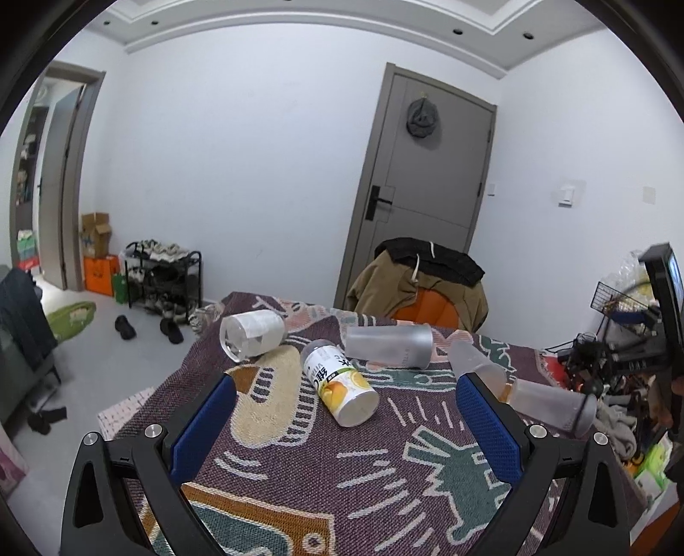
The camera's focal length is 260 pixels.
depth gap the orange-fruit label at <340, 387> vs the coarse woven cloth at <299, 471> (centimetres) = 7
straight-line distance the orange-fruit label at <340, 387> to the coarse woven cloth at <299, 471> (centimetres) = 11
depth at the spot at <505, 345> (centimetres) = 58
